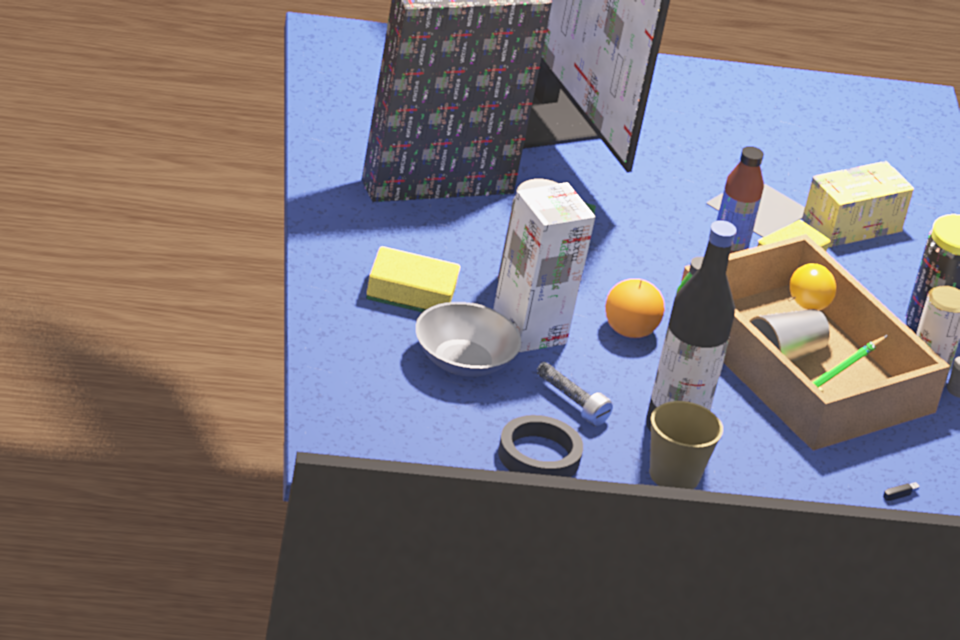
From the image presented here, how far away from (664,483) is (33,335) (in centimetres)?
177.8

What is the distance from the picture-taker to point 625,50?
4743 millimetres

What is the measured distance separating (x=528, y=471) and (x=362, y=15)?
101.96 inches

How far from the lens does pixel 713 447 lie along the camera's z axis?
14.270 feet

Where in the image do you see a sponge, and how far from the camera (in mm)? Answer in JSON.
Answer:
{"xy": [411, 280], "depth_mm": 4578}

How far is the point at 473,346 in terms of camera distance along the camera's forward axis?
14.918ft

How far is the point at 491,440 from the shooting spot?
4.408 meters

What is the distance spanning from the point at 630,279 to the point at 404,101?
37.6cm

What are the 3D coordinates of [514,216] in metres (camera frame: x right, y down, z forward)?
(0.043, -0.128, 4.508)

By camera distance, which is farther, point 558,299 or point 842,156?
point 842,156

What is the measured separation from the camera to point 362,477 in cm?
406.9

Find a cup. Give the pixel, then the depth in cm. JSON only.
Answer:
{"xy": [794, 332], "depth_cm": 457.5}

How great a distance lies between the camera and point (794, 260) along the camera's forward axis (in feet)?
15.559

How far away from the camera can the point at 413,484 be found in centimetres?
407.8

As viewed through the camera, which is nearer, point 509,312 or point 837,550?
point 837,550

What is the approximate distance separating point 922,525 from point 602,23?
961mm

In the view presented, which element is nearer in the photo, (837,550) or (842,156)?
(837,550)

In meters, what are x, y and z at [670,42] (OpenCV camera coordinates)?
(0.362, -0.528, 6.910)

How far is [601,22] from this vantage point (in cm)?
479.2
